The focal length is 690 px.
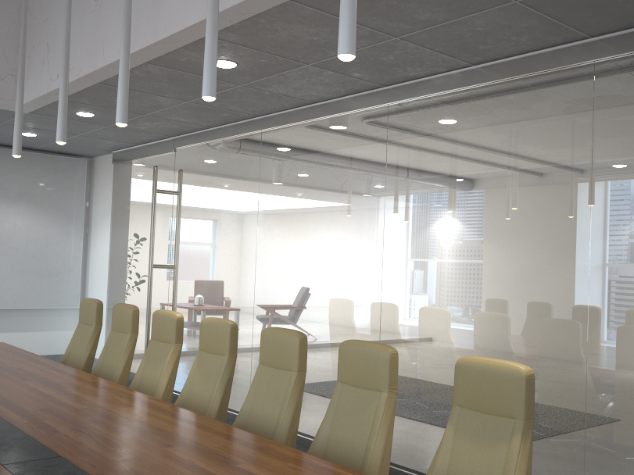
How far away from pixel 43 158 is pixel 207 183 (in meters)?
3.80

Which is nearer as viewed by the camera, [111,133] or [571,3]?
[571,3]

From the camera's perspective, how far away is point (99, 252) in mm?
11268

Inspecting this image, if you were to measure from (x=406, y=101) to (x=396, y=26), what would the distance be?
150 centimetres

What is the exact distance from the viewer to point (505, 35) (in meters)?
4.89

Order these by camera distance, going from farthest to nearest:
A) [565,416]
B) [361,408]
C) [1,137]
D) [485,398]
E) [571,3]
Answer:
[1,137] > [565,416] > [571,3] > [361,408] > [485,398]

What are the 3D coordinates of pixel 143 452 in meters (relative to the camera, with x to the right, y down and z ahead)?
(-0.84, 1.04, 3.34)

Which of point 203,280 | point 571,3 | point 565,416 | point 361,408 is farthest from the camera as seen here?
point 203,280

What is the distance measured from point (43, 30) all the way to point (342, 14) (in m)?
5.70

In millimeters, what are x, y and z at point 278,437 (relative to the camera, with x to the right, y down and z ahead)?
(-237, 1236, 4284)

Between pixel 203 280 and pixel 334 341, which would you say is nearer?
pixel 334 341

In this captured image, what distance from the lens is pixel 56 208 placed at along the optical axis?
1119 cm

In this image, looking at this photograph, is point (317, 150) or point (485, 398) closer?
point (485, 398)

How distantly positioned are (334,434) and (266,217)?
160 inches

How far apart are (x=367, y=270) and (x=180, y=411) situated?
268 centimetres

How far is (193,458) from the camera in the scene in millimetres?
3267

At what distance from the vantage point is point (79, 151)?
1114 centimetres

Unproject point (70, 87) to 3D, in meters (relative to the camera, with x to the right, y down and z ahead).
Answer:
(-2.44, -1.48, 6.86)

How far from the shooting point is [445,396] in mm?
5709

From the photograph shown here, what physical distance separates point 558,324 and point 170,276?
18.8 feet

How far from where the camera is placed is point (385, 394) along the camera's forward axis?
3.81m

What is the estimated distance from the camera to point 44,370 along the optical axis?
18.3 feet

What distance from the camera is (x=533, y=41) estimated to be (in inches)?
196
